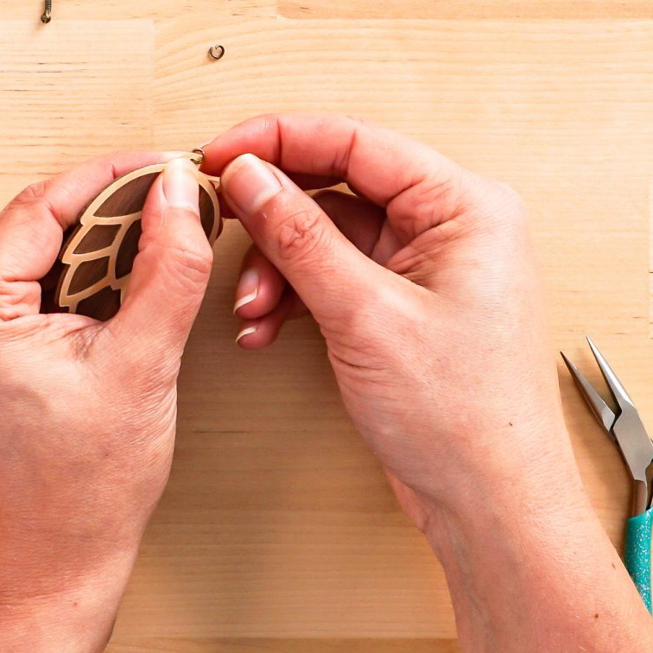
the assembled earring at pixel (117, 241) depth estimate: 0.33 m
